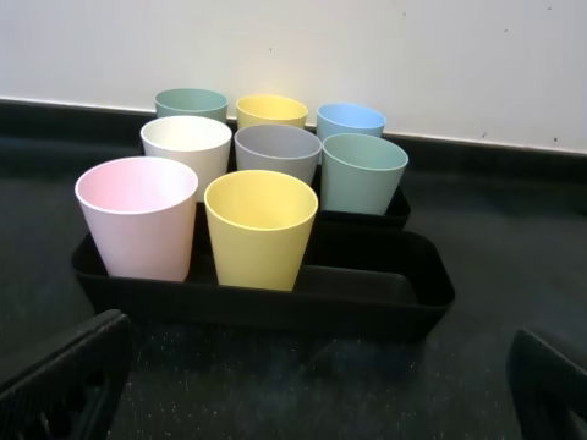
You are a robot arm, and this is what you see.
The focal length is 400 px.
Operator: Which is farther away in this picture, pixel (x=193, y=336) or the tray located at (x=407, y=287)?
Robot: tray located at (x=407, y=287)
